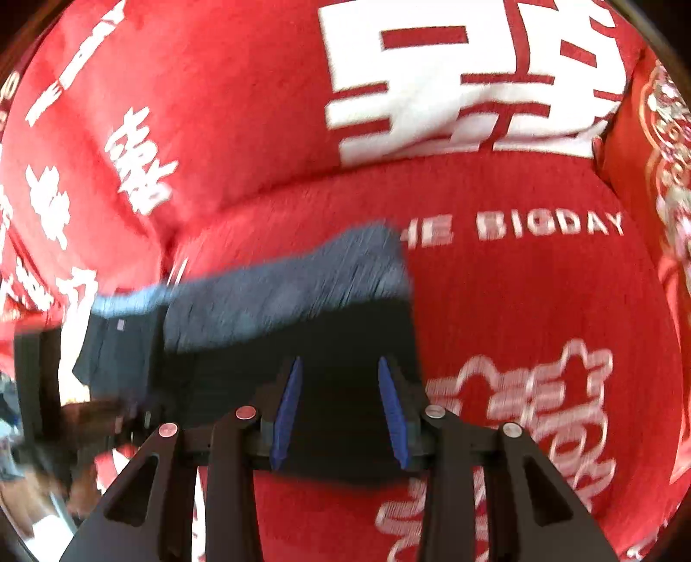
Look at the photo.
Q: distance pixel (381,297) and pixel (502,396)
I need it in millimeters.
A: 109
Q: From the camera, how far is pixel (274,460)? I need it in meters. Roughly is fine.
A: 0.06
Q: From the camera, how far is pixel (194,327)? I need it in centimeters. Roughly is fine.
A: 22
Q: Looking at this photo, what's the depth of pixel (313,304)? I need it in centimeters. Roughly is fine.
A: 18
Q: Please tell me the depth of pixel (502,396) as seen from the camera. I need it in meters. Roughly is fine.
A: 0.14
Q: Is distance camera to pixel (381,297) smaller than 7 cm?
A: Nope.
